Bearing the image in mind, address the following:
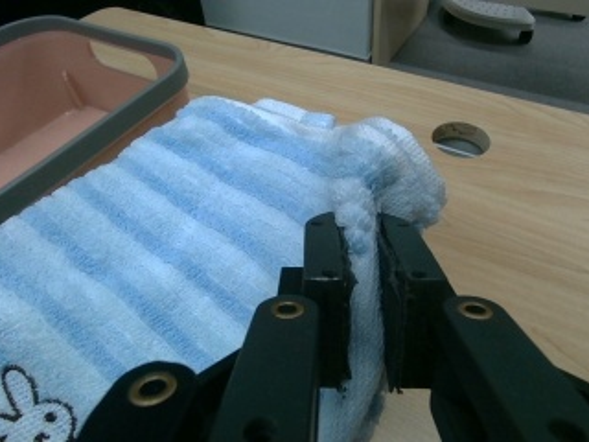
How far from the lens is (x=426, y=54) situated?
155.0 centimetres

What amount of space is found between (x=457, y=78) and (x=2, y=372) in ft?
5.192

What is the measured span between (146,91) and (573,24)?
1.975m

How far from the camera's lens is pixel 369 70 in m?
0.423

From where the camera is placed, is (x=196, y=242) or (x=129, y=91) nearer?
(x=196, y=242)

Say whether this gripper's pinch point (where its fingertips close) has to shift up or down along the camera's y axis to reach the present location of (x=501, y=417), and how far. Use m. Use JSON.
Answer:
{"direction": "down", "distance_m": 0.018}

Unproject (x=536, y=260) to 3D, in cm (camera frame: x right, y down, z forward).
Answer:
(16.0, 2.6, 25.2)

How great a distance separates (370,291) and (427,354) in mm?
18

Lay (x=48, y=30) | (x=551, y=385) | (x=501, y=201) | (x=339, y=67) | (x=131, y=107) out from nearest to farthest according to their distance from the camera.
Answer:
(x=551, y=385) < (x=131, y=107) < (x=501, y=201) < (x=48, y=30) < (x=339, y=67)

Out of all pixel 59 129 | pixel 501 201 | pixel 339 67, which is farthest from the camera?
pixel 339 67

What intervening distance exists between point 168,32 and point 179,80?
0.975ft

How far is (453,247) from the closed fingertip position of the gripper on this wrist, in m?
0.180

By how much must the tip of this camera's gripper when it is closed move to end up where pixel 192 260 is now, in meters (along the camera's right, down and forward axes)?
(-0.045, 0.005, 0.003)

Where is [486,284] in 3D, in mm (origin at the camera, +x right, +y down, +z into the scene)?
(122, 40, 245)

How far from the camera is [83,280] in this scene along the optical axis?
108mm

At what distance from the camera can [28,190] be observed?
223 millimetres

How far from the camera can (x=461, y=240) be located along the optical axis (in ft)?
0.882

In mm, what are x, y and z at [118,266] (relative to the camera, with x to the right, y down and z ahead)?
(-48, 12, 114)

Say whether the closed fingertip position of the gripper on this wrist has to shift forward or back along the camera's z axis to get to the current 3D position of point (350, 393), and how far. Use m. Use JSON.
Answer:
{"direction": "back", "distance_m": 0.034}

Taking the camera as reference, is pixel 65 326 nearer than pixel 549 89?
Yes

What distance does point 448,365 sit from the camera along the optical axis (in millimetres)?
67

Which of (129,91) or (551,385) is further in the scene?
(129,91)

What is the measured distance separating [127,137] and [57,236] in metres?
0.163

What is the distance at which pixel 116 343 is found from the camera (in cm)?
9.7

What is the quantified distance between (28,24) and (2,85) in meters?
0.057

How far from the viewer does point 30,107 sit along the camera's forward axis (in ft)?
1.267

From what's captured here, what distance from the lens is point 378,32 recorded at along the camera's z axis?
135.7 cm
